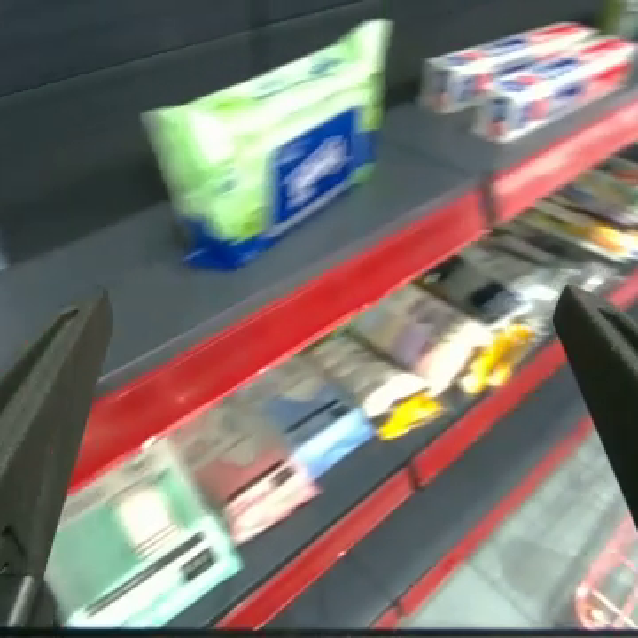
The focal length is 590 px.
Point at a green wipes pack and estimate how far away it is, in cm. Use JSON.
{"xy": [264, 147], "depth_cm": 35.7}
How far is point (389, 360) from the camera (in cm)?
87.3
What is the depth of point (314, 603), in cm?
103.2
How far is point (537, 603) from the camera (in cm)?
114.1
